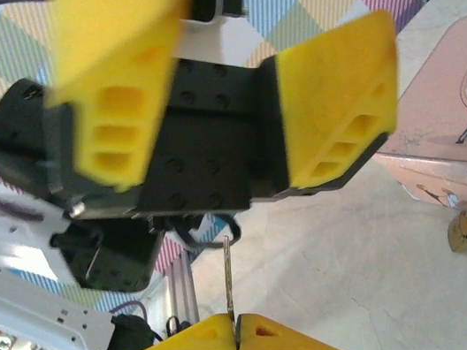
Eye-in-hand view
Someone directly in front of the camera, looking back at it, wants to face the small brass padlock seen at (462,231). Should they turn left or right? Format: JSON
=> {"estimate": "left"}
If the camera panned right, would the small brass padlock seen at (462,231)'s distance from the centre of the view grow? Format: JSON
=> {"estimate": "no"}
